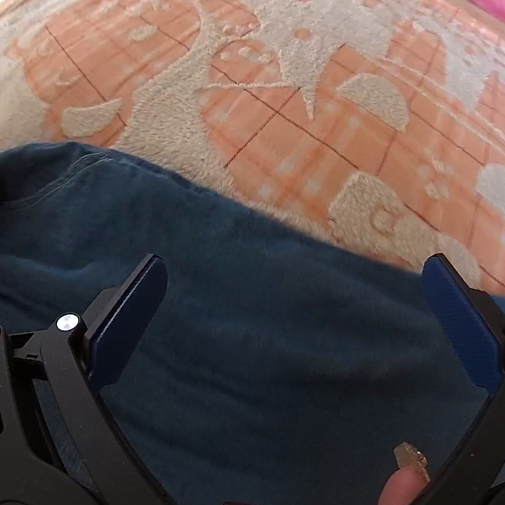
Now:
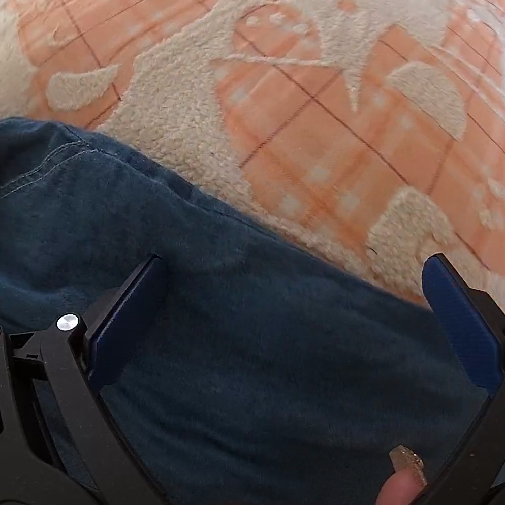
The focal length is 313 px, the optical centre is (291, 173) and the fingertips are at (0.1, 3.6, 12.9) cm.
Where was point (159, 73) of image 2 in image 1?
[155, 103]
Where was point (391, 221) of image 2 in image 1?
[346, 198]
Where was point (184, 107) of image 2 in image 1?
[177, 127]
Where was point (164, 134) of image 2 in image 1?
[164, 148]
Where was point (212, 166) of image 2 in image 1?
[203, 168]
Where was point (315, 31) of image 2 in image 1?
[276, 59]
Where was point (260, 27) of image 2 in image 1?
[231, 60]
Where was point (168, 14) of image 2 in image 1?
[156, 55]
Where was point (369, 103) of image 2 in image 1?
[323, 111]
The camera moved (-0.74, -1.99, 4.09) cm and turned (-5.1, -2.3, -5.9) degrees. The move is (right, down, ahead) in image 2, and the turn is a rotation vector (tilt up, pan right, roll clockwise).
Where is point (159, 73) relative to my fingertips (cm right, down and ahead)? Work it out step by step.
Match in image 1: (155, 103)
Lens distortion: too large to triangulate
Depth by eye ≈ 15.5 cm
Right of the camera ≈ -7.3 cm
Down from the camera ≈ -5.5 cm
From the fingertips = (right, down, depth) − fingertips = (-7.3, -5.5, 15.5) − (0.1, 3.6, 12.9) = (-7.4, -9.1, 2.6) cm
Between the fingers? no
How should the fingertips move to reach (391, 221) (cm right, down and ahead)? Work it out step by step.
Match in image 1: (346, 198)
Lens distortion: small
With the camera's turn undone = (346, 198) rotated by (5.1, 2.3, 5.9) degrees = (357, 176)
Parallax in y = 176 − 221 = -45 px
Pixels from centre = 176 − 173 = 3 px
Depth = (focal length × move down − pixels from centre × move ahead) / parallax = (313 × (-1.99) − 3 × 4.09) / (-45) = (-622.87 − 12.27) / (-45) = -635.14 / (-45) = 14.1 cm
Right of the camera ≈ 4.7 cm
Down from the camera ≈ 2.3 cm
From the fingertips = (right, down, depth) − fingertips = (4.7, 2.3, 14.1) − (0.1, 3.6, 12.9) = (4.6, -1.3, 1.2) cm
Between the fingers? maybe
